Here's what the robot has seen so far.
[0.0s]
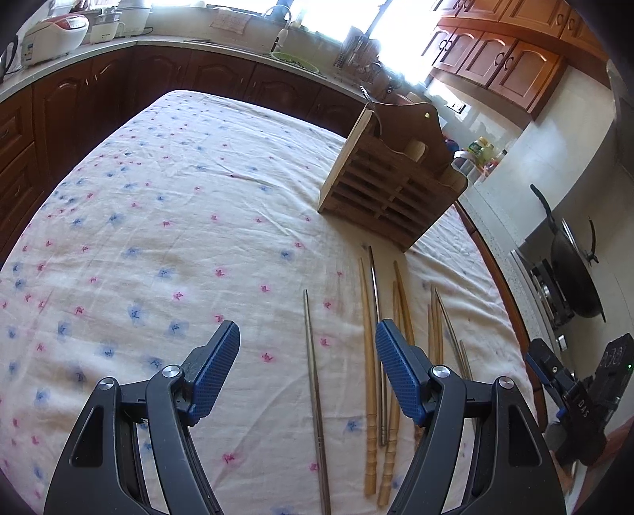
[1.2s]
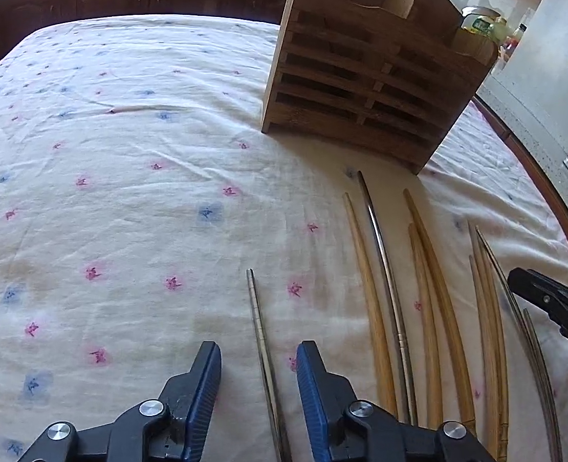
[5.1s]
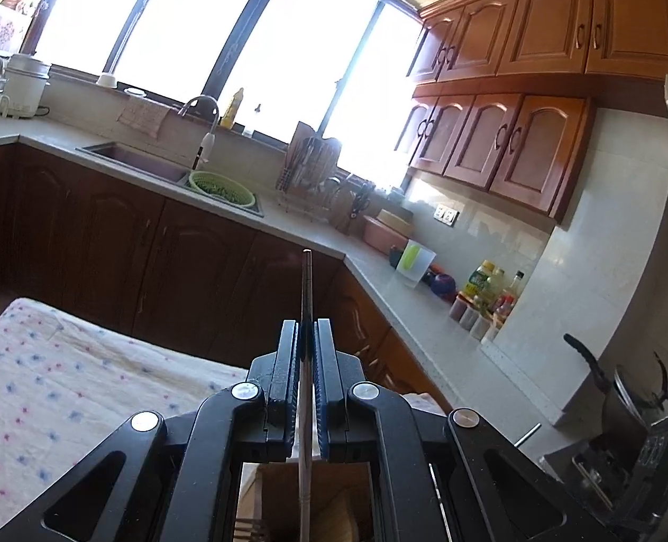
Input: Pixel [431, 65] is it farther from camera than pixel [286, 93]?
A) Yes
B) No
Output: B)
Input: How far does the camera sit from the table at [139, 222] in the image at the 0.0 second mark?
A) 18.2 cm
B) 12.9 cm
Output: A)
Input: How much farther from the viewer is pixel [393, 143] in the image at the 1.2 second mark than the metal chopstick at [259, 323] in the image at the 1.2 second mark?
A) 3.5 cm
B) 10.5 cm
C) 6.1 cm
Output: B)
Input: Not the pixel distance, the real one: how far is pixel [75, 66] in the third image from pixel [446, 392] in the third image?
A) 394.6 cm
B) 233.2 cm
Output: B)
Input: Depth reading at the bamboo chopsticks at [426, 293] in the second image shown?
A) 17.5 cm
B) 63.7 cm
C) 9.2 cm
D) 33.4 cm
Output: A)
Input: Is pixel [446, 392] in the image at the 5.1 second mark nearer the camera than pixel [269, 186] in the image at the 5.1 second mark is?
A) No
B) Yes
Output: B)
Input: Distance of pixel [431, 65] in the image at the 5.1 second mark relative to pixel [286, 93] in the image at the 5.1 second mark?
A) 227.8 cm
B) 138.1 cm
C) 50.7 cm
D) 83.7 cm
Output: D)
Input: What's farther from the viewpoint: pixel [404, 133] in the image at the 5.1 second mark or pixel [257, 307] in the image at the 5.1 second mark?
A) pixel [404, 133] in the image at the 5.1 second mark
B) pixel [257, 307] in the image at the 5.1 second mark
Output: A)
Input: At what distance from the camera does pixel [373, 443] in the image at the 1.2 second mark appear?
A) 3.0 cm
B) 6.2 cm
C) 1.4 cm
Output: B)
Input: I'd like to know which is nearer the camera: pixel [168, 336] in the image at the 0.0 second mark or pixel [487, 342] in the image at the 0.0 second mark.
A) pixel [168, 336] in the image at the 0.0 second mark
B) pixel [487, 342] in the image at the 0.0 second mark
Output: A)
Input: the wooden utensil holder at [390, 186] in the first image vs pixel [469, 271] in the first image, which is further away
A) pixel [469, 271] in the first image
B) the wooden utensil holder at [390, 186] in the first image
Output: A)
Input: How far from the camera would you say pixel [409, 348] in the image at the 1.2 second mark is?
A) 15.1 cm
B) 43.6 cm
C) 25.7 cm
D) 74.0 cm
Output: A)
